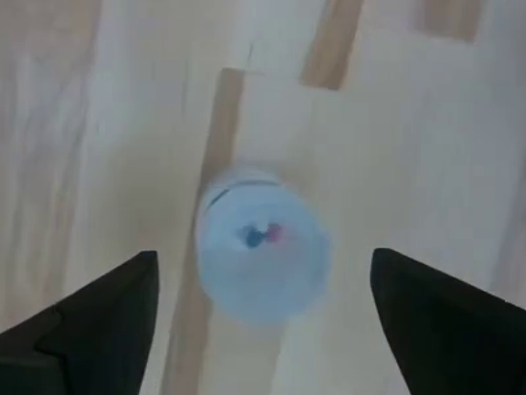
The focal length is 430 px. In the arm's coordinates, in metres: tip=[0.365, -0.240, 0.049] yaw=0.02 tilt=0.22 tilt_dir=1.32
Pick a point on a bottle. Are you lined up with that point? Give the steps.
Bottle: at (261, 247)
Where the gripper would land: (265, 270)
Error right in the picture: about -0.002 m
Error up in the picture: about 0.009 m
Picture right, in the arm's axes = (cos(yaw), sin(yaw)) = (cos(0.02), sin(0.02)) = (1.000, 0.020)
Picture up, in the arm's axes = (-sin(yaw), cos(yaw)) = (-0.020, 1.000)
Move = error right * picture right + error up * picture up = -0.002 * (1.000, 0.020) + 0.009 * (-0.020, 1.000) = (-0.002, 0.009) m
New position = tip + move = (0.365, -0.240) + (-0.002, 0.009) = (0.363, -0.231) m
Length of the move = sqrt((-0.002)^2 + 0.009^2) = 0.009 m
Lined up (within 0.02 m)? 0.009 < 0.02, so yes
